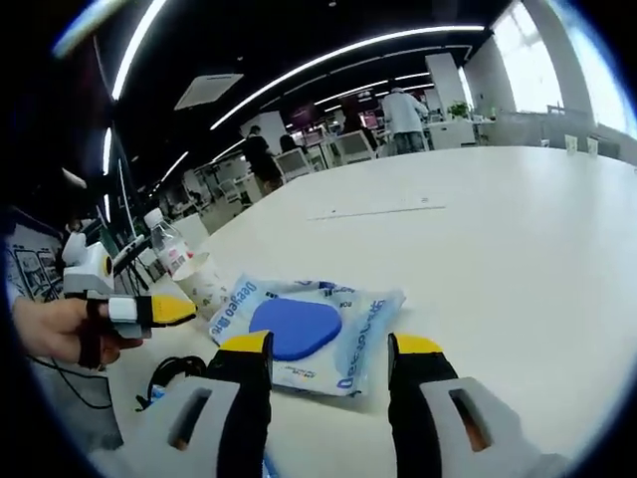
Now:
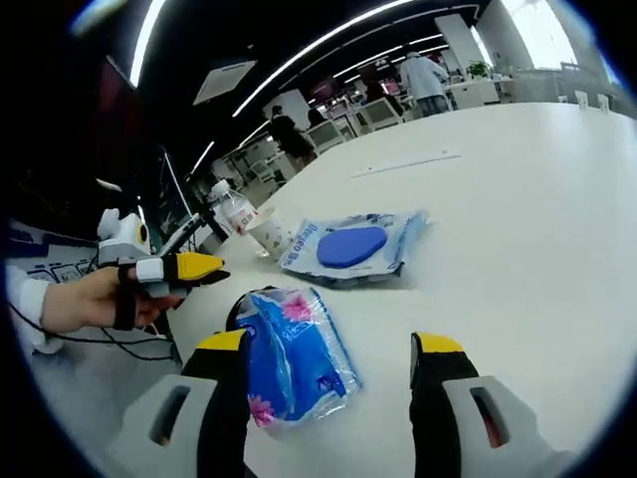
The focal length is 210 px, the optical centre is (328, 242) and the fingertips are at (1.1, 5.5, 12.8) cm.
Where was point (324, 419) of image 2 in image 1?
out of view
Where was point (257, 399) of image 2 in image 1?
out of view
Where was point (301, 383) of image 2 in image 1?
out of view
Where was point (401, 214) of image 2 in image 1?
[365, 293]
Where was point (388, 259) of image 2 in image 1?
[340, 369]
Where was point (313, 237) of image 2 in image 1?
[249, 300]
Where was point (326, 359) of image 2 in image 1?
out of view
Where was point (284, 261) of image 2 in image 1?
[213, 326]
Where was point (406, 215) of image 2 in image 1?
[372, 296]
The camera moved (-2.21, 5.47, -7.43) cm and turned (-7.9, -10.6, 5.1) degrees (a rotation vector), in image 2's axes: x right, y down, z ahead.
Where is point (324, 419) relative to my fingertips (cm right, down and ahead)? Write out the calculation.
Match in image 1: out of view, so can't triangulate
Depth ≈ 12.5 cm
Right of the camera ≈ -0.3 cm
Down from the camera ≈ 14.4 cm
From the fingertips = (right, down, depth) - fingertips = (-0.3, 14.4, 12.5) - (1.1, 5.5, 12.8) = (-1.4, 8.9, -0.3) cm
Is that point where the fingertips would close? no
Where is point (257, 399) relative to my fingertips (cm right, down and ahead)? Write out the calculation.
Match in image 1: out of view, so can't triangulate
Depth ≈ 14.5 cm
Right of the camera ≈ -6.6 cm
Down from the camera ≈ 14.5 cm
From the fingertips = (right, down, depth) - fingertips = (-6.6, 14.5, 14.5) - (1.1, 5.5, 12.8) = (-7.7, 9.0, 1.7) cm
Is that point where the fingertips would close? no
